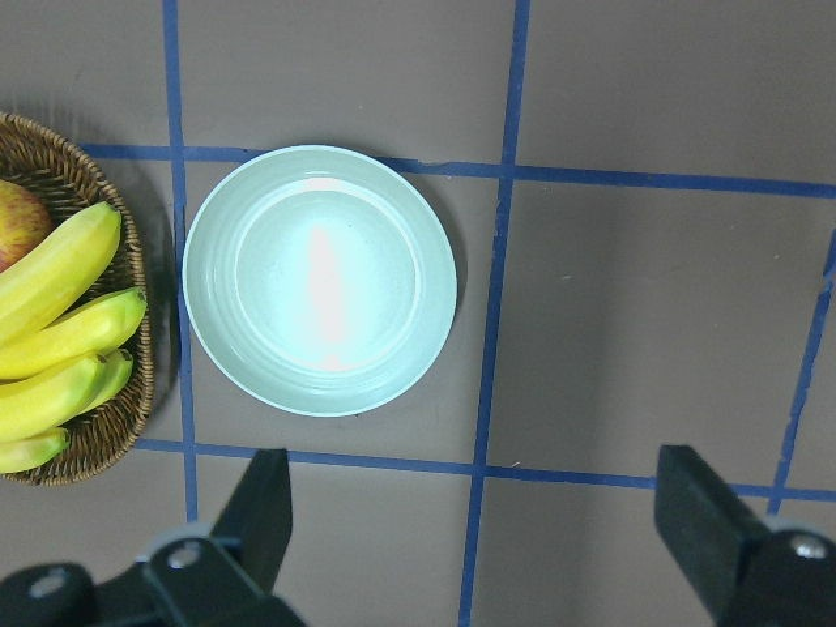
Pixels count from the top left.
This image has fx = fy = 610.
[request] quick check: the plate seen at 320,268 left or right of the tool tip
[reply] left
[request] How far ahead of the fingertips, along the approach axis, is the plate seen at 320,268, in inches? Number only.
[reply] 11.6
